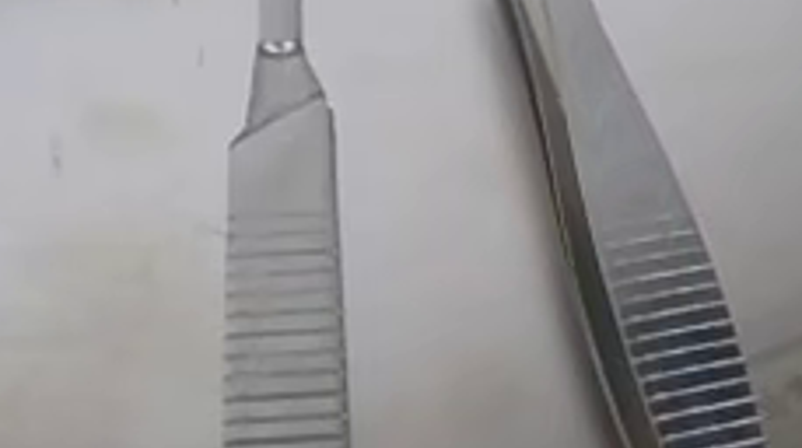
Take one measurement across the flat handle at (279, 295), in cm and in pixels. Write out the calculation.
Real span: about 1.0 cm
Endpoints: (225, 295), (341, 295)
Span in pixels = 341 - 225 = 116 px
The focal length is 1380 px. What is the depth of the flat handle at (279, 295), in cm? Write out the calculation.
Distance = focal length * real span / span in pixels = 1380 * 1.0 / 116 = 11.9 cm
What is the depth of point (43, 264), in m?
0.12
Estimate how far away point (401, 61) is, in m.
0.13
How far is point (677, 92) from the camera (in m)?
0.13
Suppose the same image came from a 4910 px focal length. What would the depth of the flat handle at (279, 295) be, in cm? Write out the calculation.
Distance = focal length * real span / span in pixels = 4910 * 1.0 / 116 = 42.3 cm
